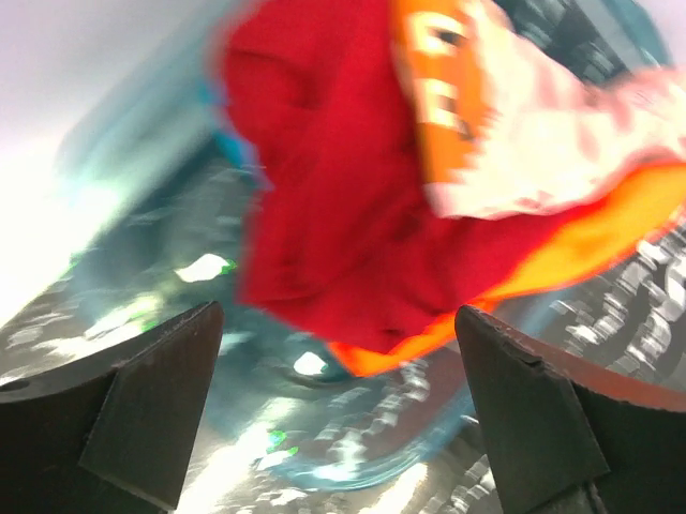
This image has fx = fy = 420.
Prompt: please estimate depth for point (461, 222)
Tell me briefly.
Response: Maybe 21.6 cm.

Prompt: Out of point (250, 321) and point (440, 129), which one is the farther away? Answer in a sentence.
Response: Point (250, 321) is the more distant one.

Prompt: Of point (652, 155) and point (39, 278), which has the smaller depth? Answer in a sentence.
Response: That would be point (652, 155).

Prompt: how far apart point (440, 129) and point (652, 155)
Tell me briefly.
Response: Close to 13.2 cm.

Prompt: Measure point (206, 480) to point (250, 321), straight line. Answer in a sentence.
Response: The distance is about 11.4 cm.

